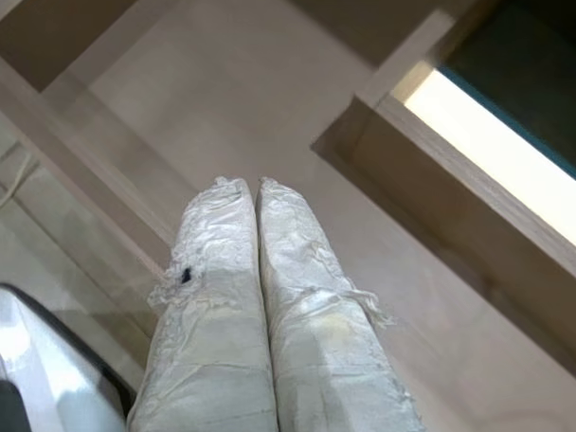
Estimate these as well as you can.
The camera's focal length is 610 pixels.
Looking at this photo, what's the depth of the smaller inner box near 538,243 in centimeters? 47.1 centimeters
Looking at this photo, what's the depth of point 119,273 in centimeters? 82.6 centimeters
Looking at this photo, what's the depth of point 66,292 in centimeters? 81.2 centimeters
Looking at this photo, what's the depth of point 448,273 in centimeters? 58.2 centimeters
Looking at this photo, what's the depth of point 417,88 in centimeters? 66.1 centimeters
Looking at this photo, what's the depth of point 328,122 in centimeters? 61.2 centimeters
